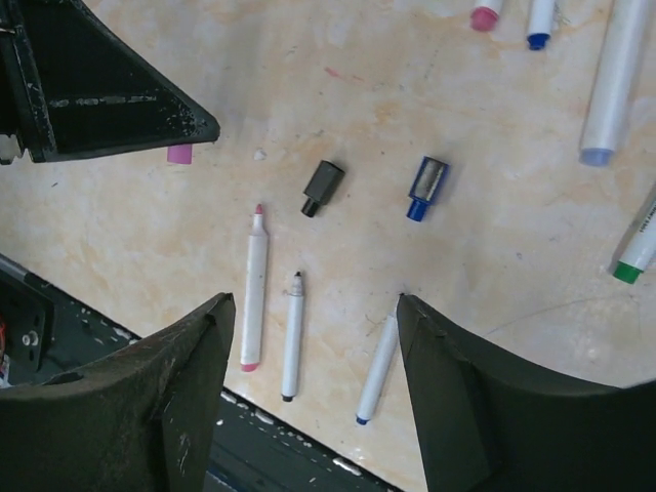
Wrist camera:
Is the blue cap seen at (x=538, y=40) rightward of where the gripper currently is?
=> yes
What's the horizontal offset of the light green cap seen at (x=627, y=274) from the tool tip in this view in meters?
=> right by 0.138 meters
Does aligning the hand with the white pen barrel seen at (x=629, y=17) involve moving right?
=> yes
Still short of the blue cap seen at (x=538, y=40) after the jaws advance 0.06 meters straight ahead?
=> yes
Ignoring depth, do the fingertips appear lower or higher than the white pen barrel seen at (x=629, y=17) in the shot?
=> lower
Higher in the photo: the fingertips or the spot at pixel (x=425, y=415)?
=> the fingertips
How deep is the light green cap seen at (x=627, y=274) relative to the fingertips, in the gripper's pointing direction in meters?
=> about 0.025 meters
